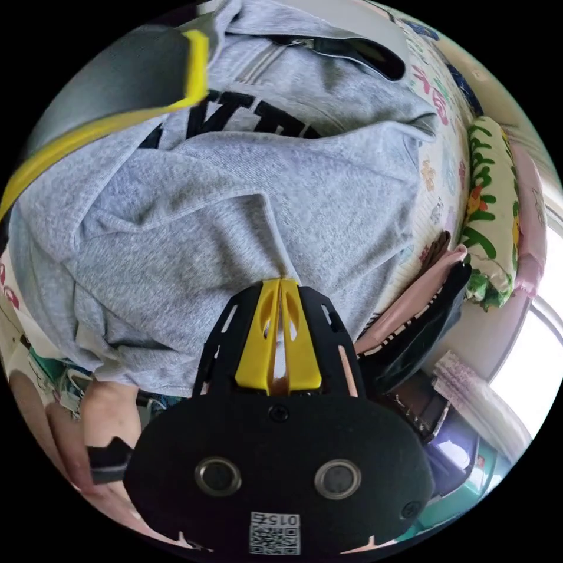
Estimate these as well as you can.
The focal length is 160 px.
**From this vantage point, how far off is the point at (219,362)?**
around 2.5 inches

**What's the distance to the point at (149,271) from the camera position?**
around 5.1 inches

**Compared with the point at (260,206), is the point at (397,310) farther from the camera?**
yes

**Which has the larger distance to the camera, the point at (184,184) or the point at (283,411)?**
the point at (184,184)

